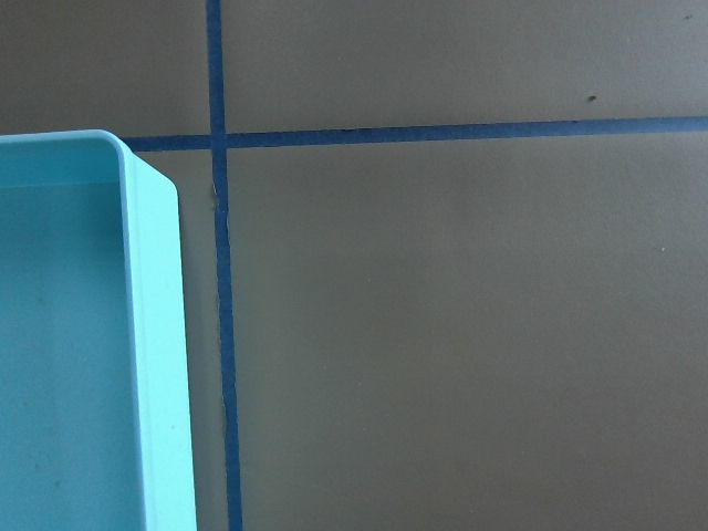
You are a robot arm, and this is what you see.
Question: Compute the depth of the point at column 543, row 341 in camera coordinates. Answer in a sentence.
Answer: The scene depth at the point at column 543, row 341 is 0.367 m.

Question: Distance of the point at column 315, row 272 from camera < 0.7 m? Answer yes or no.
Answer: Yes.

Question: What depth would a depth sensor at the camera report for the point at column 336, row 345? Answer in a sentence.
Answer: The scene depth at the point at column 336, row 345 is 0.364 m.

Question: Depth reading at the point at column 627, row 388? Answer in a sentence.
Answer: In camera coordinates, the point at column 627, row 388 has a depth of 0.369 m.

